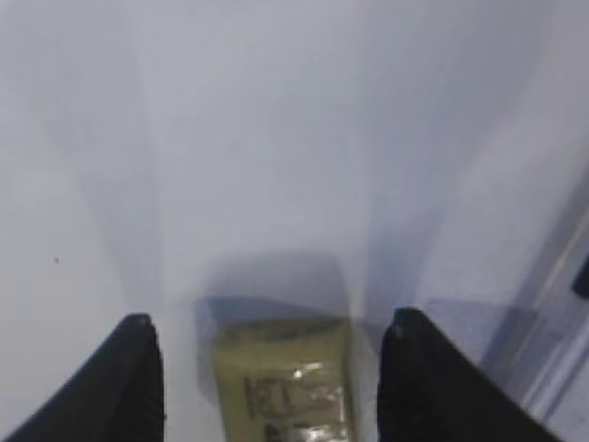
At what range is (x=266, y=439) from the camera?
12.7 centimetres

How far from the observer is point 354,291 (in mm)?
128

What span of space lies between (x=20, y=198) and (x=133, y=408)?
0.05 m

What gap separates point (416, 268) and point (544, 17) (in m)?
0.04

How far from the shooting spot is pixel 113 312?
0.446 ft

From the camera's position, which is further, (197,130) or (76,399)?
(197,130)

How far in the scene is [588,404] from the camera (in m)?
0.13

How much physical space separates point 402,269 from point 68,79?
0.06 m

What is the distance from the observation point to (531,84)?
11.0 centimetres

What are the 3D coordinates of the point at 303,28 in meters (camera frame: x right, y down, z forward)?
(0.001, -0.028, 0.110)

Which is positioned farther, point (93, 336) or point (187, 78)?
point (93, 336)

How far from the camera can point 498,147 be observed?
114 millimetres

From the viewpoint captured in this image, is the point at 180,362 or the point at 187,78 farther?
the point at 180,362

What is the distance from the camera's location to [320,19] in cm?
11.0

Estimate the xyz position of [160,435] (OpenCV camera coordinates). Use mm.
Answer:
(-20, 32, 116)

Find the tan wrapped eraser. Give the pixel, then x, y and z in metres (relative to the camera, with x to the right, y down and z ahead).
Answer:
(291, 416), at (-0.001, 0.031, 0.125)

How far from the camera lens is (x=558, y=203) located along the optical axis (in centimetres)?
11.7

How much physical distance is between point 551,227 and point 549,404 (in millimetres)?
33
